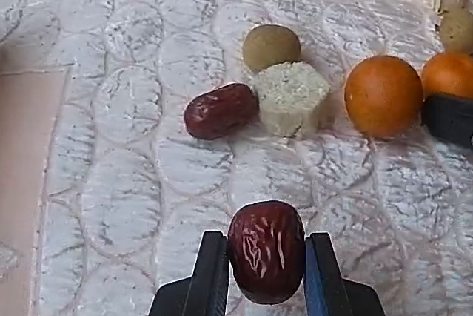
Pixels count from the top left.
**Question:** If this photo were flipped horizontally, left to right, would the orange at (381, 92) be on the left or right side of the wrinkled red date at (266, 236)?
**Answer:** Left.

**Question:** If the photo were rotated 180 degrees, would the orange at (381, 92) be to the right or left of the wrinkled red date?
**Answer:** Left.

